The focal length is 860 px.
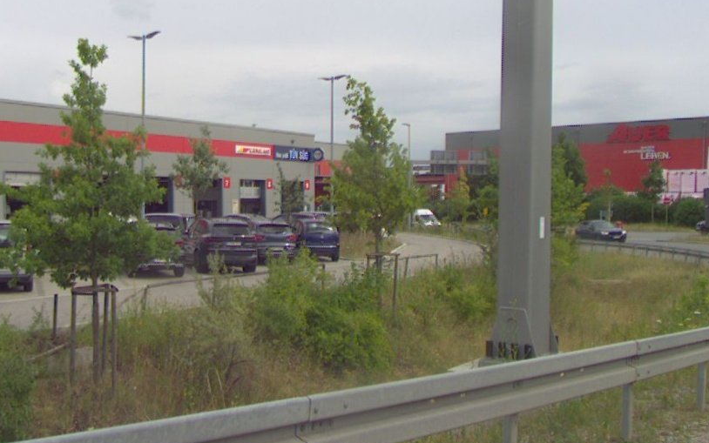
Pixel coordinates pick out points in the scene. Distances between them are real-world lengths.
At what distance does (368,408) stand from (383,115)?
8.13 meters

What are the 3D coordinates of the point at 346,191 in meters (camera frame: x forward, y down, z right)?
(22.03, -0.72, -0.27)

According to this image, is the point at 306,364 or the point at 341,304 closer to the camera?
the point at 306,364

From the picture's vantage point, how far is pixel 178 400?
599 inches

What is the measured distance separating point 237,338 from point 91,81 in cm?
498

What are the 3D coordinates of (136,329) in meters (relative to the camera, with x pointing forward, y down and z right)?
(15.61, 1.93, -4.01)

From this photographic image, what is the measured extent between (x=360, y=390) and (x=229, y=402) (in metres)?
3.21

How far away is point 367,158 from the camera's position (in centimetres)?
2241

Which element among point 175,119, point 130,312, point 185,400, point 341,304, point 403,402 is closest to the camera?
point 185,400

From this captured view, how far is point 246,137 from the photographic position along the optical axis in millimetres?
59149

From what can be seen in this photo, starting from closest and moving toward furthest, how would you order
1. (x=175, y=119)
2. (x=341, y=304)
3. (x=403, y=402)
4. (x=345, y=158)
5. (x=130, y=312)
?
(x=130, y=312) < (x=403, y=402) < (x=341, y=304) < (x=345, y=158) < (x=175, y=119)

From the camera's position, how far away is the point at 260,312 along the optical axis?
18.2 meters

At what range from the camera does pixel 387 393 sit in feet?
59.6

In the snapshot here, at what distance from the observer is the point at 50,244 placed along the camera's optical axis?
1344cm

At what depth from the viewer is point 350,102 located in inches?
914

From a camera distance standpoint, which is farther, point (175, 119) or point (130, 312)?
point (175, 119)

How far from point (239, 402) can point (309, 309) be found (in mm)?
4996

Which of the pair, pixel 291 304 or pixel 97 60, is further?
pixel 291 304

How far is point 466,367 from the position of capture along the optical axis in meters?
9.06

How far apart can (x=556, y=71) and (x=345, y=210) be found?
13.1 metres

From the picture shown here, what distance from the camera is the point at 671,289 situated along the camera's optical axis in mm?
37231

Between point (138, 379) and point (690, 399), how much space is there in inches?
351

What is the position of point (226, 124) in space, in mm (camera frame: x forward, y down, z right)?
(57117, -6274, -8419)
